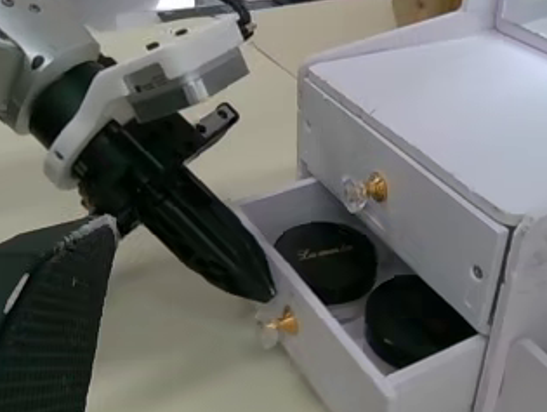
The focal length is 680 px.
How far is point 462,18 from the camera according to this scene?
38.7 centimetres

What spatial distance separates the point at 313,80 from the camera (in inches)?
13.43

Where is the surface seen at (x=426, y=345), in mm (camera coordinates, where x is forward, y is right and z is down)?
(308, 69, 62)

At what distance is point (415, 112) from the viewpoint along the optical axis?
12.10 inches

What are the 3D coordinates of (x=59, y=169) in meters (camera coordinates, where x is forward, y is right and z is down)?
(0.316, -0.098, -0.017)

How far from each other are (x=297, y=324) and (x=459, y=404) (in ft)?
0.260

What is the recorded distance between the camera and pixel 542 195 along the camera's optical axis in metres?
0.246

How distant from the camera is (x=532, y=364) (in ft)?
0.856

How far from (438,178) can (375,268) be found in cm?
9.4

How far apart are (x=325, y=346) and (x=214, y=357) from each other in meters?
0.069

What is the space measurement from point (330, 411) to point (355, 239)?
0.088 metres

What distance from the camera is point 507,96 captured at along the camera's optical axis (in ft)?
1.036

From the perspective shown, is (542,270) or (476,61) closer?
(542,270)

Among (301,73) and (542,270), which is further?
(301,73)

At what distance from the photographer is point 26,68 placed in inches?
12.54

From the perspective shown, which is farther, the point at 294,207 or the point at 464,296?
the point at 294,207

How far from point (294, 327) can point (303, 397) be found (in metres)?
0.033

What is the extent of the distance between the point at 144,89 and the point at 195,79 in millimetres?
23

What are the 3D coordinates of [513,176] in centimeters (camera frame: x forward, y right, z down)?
(25.7, 9.1, -1.1)

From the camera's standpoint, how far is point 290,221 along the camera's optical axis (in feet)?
1.242

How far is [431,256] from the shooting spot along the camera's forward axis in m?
0.283
